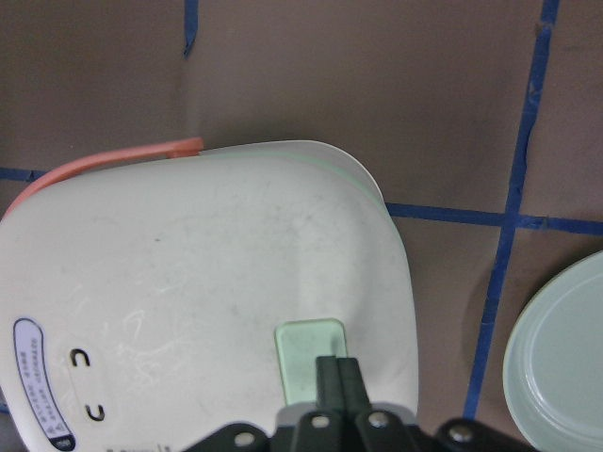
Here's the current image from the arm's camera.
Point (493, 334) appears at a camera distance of 34.6 centimetres.
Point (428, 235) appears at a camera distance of 33.2 centimetres.
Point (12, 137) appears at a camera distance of 35.2 centimetres.
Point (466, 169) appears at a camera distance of 31.6 centimetres.
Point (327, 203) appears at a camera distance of 15.5 centimetres.
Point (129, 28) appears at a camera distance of 32.0 centimetres.
